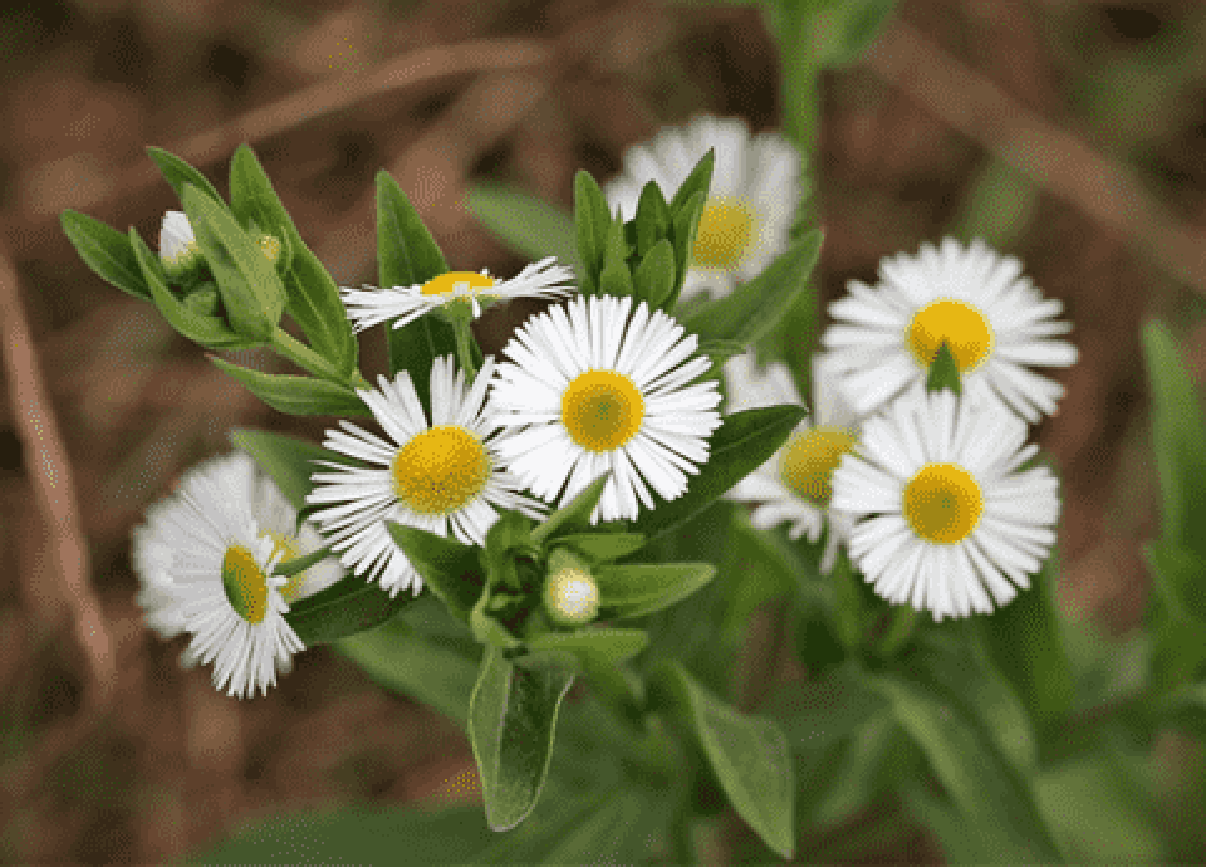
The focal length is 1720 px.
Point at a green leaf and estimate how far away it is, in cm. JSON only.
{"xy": [302, 265], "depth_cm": 13.2}
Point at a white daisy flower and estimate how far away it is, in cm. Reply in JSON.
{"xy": [953, 317], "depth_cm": 15.6}
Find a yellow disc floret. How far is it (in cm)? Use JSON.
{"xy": [440, 471], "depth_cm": 12.5}
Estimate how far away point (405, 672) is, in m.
0.168
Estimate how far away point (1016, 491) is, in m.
0.141
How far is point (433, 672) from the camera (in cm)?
17.0
